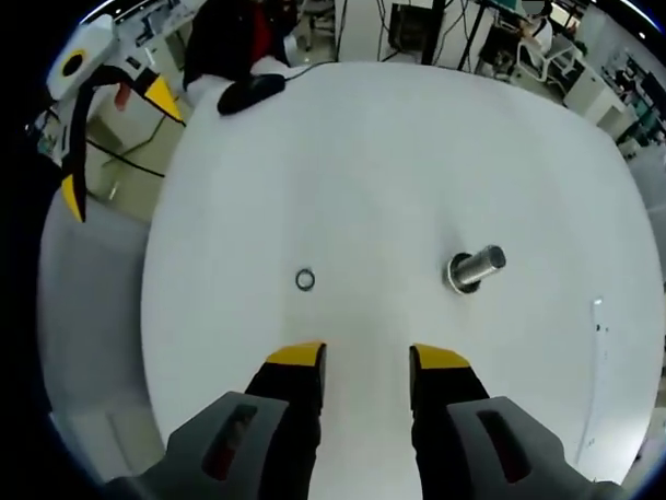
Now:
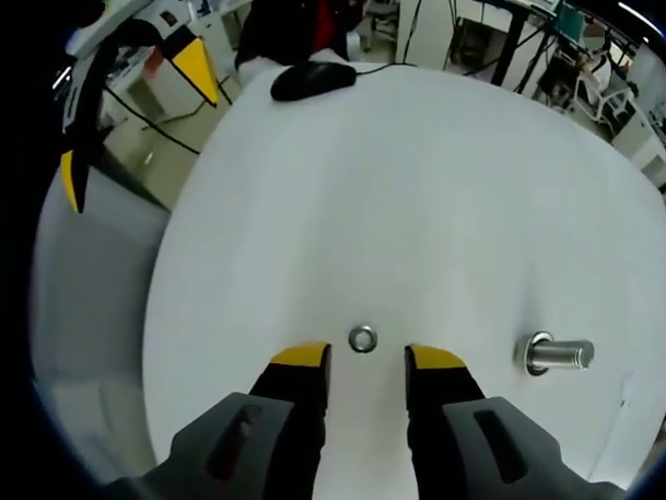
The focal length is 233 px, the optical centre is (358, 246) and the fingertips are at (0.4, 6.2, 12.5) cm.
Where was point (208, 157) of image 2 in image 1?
[173, 176]
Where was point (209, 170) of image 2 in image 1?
[176, 188]
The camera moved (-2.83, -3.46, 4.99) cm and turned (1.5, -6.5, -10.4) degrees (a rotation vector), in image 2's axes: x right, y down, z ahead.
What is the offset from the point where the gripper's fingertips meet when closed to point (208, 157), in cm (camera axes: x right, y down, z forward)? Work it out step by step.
In image 1: (173, 176)
Lens distortion: too large to triangulate
Depth by eye ~ 21.0 cm
Right of the camera ~ -17.1 cm
Down from the camera ~ -10.1 cm
Offset = (right, down, depth) - fingertips = (-17.1, -10.1, 21.0) - (0.4, 6.2, 12.5) = (-17.5, -16.3, 8.5) cm
If I closed now, would that point be between the fingertips? no
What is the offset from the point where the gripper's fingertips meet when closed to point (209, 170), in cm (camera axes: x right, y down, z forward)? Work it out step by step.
In image 1: (176, 188)
Lens distortion: too large to triangulate
Depth by eye ~ 20.3 cm
Right of the camera ~ -16.0 cm
Down from the camera ~ -8.2 cm
Offset = (right, down, depth) - fingertips = (-16.0, -8.2, 20.3) - (0.4, 6.2, 12.5) = (-16.4, -14.4, 7.8) cm
If I closed now, would that point be between the fingertips? no
